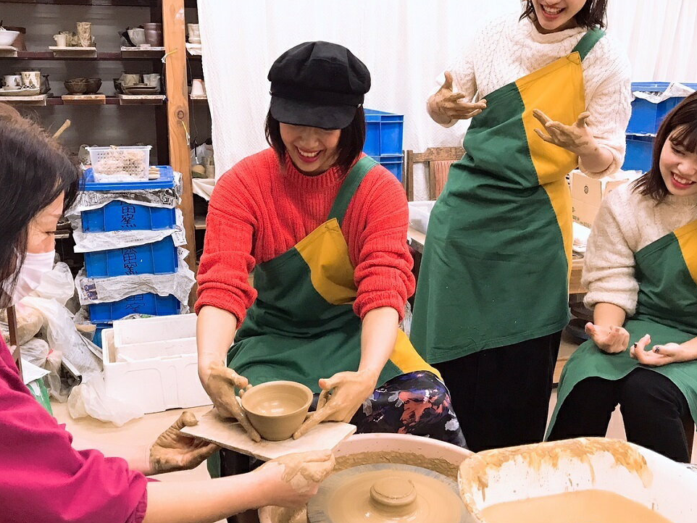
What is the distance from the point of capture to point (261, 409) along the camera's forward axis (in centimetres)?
131

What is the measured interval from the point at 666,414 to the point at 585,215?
174cm

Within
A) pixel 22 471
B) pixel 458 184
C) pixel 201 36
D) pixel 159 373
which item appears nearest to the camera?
pixel 22 471

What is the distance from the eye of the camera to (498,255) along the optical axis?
83.2 inches

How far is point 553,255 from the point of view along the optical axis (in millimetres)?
2130

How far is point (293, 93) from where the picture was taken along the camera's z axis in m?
1.53

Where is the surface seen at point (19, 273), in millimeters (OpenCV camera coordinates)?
(-567, 21, 1098)

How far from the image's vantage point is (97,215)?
330 centimetres

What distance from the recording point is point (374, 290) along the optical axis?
5.32 feet

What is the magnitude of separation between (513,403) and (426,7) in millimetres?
2671

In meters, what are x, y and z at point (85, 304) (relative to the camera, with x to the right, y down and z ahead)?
(-1.39, 0.23, 3.37)

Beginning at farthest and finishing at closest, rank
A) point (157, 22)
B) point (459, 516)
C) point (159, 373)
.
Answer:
point (157, 22)
point (159, 373)
point (459, 516)

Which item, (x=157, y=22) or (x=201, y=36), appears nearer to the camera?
(x=201, y=36)

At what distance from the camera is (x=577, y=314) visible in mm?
3813

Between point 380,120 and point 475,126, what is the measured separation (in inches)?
60.0

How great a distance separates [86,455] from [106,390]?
197 cm

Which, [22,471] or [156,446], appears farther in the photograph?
[156,446]

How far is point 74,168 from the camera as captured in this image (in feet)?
3.68

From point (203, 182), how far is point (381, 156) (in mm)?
1083

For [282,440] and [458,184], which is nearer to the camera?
[282,440]

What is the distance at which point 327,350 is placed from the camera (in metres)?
1.67

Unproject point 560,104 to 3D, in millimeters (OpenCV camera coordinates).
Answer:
(654, -485, 2029)

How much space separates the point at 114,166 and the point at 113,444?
148cm
